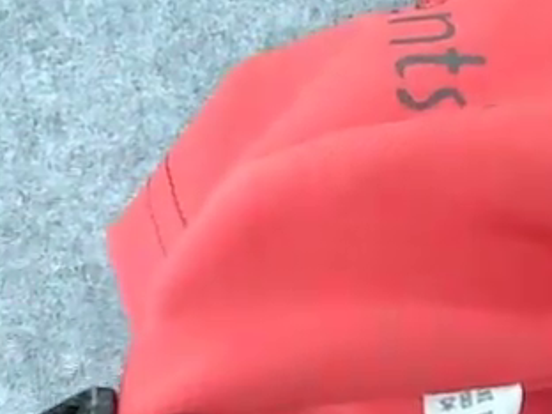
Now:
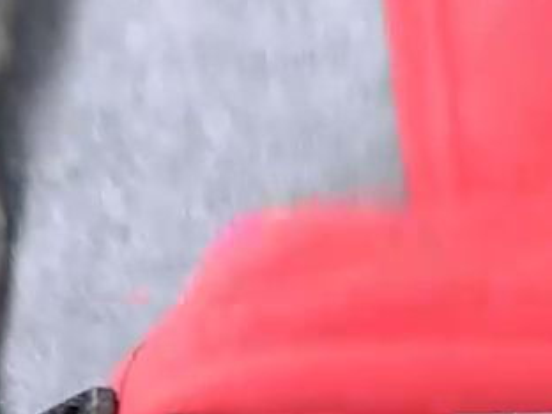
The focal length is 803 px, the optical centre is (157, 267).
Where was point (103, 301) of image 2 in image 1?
[47, 217]
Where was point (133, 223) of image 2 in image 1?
[67, 109]
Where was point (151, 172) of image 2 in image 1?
[82, 40]
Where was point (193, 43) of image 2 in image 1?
out of view
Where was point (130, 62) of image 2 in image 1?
out of view
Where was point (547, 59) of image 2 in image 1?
out of view
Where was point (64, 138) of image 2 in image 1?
out of view
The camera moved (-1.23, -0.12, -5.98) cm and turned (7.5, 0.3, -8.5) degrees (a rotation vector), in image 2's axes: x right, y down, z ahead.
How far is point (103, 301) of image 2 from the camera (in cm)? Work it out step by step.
Same point in image 1: (47, 217)
Lens distortion: small
Corrected for the turn = (47, 217) rotated by (-7.5, -0.3, 8.5) degrees = (44, 306)
Shift in x = 44 - 103 = -59 px
Pixels from centre = 44 - 157 = -113 px
Depth = (focal length * move right - pixels from centre * move ahead) / shift = (803 * (-1.23) - (-113) * (-5.98)) / (-59) = (-987.69 - 675.74) / (-59) = -1663.43 / (-59) = 28.2 cm
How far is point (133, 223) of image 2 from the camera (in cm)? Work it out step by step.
Same point in image 1: (67, 109)
Lens distortion: small
Corrected for the turn = (67, 109) rotated by (-7.5, -0.3, 8.5) degrees = (81, 204)
Shift in x = 81 - 133 = -52 px
Pixels from centre = 81 - 157 = -76 px
Depth = (focal length * move right - pixels from centre * move ahead) / shift = (803 * (-1.23) - (-76) * (-5.98)) / (-52) = (-987.69 - 454.48) / (-52) = -1442.17 / (-52) = 27.7 cm
